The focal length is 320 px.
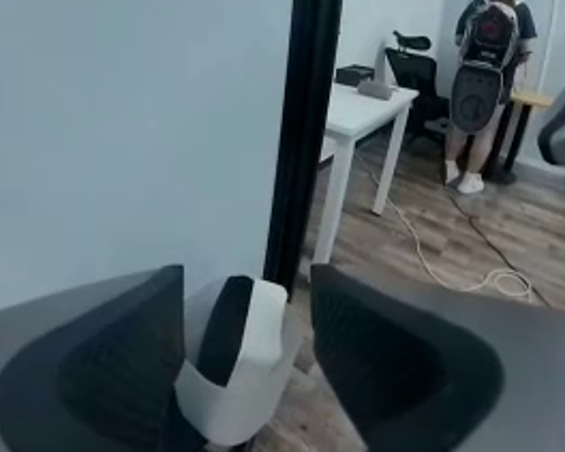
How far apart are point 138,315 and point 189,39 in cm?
10.3

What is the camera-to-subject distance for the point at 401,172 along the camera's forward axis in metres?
2.515

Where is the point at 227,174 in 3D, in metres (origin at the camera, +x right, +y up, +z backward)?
(-0.030, 0.028, -0.179)

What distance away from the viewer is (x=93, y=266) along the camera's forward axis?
133 mm

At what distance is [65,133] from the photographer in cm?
9.2

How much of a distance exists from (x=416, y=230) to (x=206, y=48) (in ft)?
6.585

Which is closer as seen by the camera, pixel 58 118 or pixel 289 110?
pixel 58 118

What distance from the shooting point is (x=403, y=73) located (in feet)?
8.489

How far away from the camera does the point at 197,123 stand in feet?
0.461

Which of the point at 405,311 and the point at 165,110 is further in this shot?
the point at 165,110

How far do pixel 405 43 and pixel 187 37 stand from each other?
2.937 m

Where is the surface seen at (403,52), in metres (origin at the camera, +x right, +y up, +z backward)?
(1.088, 1.403, -2.437)

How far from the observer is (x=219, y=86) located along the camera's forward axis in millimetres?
140

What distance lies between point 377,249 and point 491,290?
0.617 meters

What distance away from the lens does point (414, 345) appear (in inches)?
2.68

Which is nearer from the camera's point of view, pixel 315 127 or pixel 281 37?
pixel 281 37

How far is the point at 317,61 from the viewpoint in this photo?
184 mm
